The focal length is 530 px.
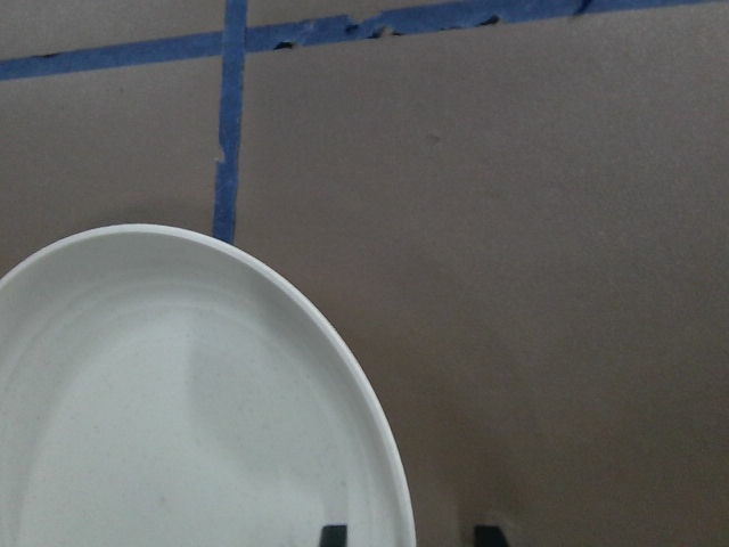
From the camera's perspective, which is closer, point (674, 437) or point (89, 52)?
point (674, 437)

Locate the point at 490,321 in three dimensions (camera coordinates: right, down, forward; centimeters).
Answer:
(4.0, 1.6, 16.9)

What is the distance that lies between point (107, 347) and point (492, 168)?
6.32 inches

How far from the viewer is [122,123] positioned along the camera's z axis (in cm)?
21.7

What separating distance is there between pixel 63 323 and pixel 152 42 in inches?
4.66

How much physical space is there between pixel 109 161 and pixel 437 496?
182 millimetres

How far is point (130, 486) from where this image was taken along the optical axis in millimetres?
201

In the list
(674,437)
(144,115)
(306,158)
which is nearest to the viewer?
(674,437)

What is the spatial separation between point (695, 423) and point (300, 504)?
12.6 cm

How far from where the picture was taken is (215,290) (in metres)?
0.191

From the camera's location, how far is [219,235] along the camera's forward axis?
0.201 m

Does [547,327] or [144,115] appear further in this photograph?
[144,115]

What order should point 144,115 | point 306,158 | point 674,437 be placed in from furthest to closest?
point 144,115
point 306,158
point 674,437

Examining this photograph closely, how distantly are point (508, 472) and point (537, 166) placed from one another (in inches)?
3.81

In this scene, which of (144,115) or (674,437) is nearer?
(674,437)

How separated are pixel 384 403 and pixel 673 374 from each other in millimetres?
88

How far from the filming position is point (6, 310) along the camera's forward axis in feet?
0.658

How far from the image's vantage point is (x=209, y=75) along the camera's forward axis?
8.10 inches

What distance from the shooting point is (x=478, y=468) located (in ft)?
0.550

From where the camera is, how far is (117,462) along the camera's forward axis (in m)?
0.203

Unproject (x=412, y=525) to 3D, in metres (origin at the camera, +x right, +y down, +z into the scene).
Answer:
(0.014, 0.074, 0.154)

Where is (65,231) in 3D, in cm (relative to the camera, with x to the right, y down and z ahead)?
(-12.7, -1.7, 22.3)

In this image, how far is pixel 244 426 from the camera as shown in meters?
0.188
